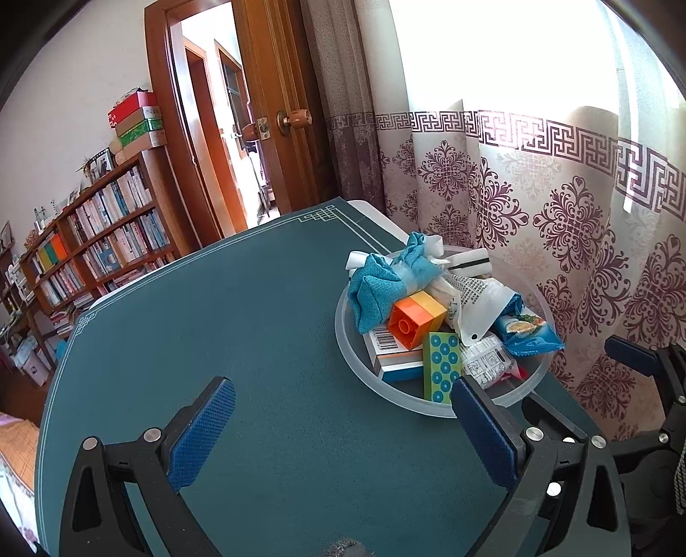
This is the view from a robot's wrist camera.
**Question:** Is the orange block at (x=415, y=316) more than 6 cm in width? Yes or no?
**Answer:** no

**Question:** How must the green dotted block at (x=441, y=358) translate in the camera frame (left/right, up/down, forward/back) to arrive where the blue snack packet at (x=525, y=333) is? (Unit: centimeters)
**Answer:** 7.6 to the right; 1.9 up; 1.2 back

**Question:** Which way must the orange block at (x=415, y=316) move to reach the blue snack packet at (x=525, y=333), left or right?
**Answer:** right

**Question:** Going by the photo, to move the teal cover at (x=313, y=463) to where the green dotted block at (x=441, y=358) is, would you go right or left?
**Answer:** right

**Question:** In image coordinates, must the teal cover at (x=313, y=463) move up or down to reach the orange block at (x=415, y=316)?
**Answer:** up

